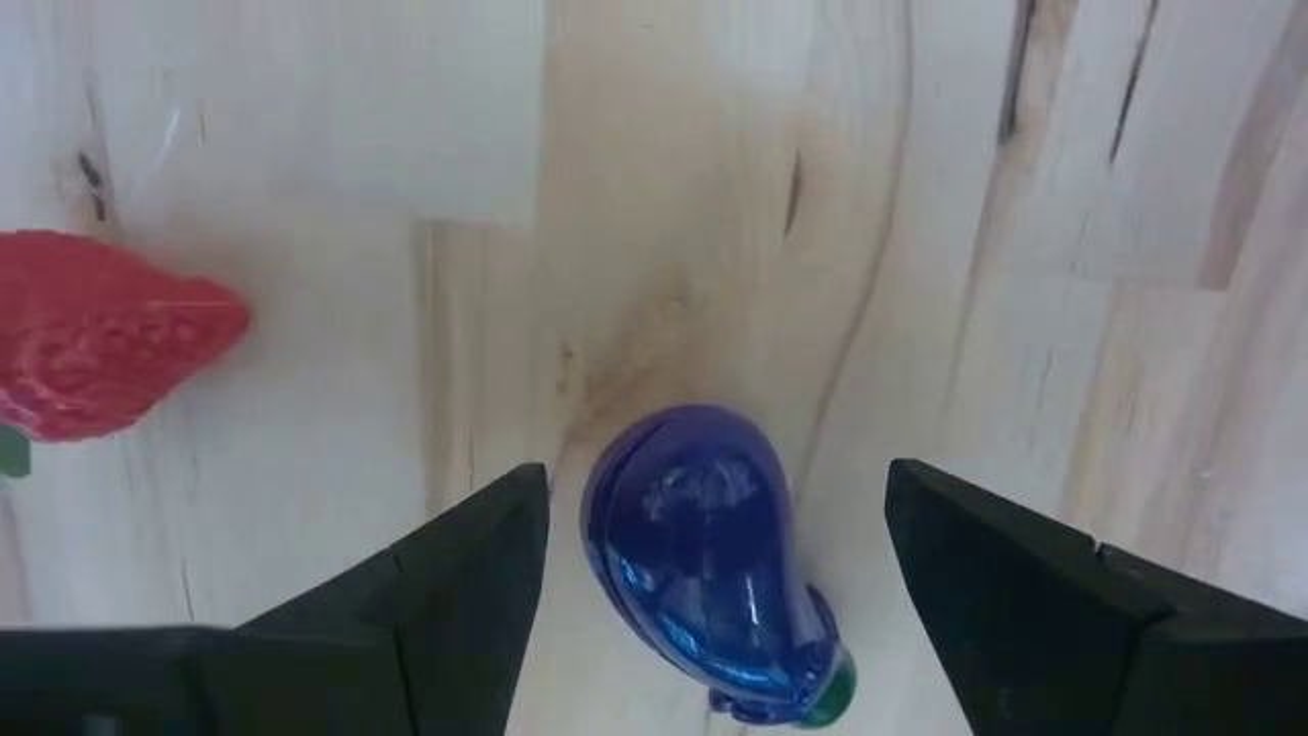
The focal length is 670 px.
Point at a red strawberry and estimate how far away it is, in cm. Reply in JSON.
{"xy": [115, 328], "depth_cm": 9.4}
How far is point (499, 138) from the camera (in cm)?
11.1
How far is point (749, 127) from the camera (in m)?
0.113
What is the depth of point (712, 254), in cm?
11.8
